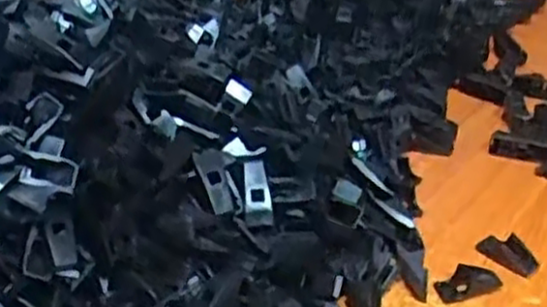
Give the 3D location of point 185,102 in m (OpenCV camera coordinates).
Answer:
(-0.057, -0.033, 0.499)

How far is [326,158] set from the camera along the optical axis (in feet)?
1.753

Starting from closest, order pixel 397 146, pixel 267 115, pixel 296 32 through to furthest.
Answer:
pixel 267 115
pixel 397 146
pixel 296 32

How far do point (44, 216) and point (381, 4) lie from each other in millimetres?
474

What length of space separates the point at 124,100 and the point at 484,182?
0.284 m

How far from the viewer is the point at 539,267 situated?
19.93 inches

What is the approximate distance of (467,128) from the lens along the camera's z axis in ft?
2.128

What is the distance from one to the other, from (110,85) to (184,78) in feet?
0.160

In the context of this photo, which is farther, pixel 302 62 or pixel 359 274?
pixel 302 62

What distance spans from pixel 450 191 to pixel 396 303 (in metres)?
0.132

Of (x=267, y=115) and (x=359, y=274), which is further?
(x=267, y=115)

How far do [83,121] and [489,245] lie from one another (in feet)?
0.922

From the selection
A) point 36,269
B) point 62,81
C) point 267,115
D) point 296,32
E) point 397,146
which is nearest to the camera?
point 36,269

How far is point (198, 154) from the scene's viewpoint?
47.6 centimetres

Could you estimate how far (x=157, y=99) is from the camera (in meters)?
0.495

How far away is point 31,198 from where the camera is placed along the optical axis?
421mm

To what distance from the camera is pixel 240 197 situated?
1.547 ft

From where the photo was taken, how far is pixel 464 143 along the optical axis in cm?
63.4

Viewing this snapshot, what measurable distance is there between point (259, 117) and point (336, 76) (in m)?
0.185

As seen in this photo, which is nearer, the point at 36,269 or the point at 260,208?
the point at 36,269

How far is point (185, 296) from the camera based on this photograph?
436 millimetres

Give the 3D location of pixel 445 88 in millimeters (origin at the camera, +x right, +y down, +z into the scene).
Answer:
(157, -59, 696)

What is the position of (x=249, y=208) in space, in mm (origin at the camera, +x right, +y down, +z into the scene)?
(-15, 34, 470)
